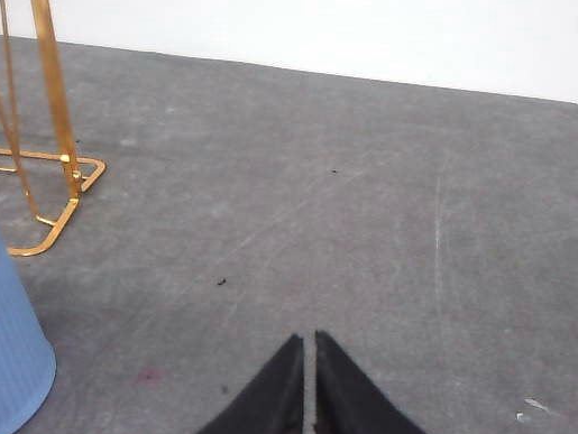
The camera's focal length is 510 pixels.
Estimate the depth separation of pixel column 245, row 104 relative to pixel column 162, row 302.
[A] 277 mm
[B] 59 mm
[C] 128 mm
[A]
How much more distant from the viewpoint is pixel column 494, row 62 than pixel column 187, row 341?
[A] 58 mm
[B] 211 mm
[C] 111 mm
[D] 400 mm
[D]
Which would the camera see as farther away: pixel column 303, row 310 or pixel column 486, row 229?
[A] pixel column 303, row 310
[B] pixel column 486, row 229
[B]
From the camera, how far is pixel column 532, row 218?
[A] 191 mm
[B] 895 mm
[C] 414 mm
[C]
